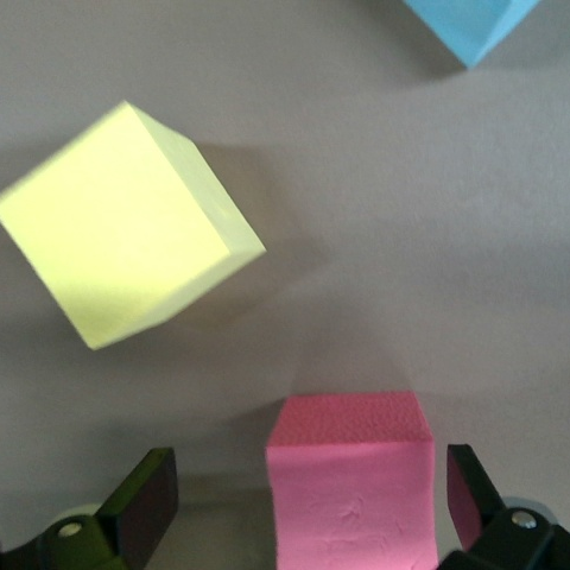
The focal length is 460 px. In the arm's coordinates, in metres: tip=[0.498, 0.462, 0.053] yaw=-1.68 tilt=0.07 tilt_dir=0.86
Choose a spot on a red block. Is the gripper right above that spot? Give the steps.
Red block: pixel (348, 482)
Spot straight below the gripper: (312, 454)
Error right in the image ≈ 0.013 m
Error up in the image ≈ -0.008 m
Image right, in the arm's axes = (cos(yaw), sin(yaw)) = (cos(-1.68), sin(-1.68)) = (-0.109, -0.994)
Image up, in the arm's axes = (-sin(yaw), cos(yaw)) = (0.994, -0.109)
Move = error right · image right + error up · image up = 0.013 · (-0.109, -0.994) + (-0.008) · (0.994, -0.109) = (-0.009, -0.012) m
Target = tip + move = (0.498, 0.462) + (-0.009, -0.012) = (0.489, 0.450) m
Length of the move = √((-0.009)² + (-0.012)²) = 0.015 m
Lined up (within 0.02 m)? 0.015 < 0.02, so yes
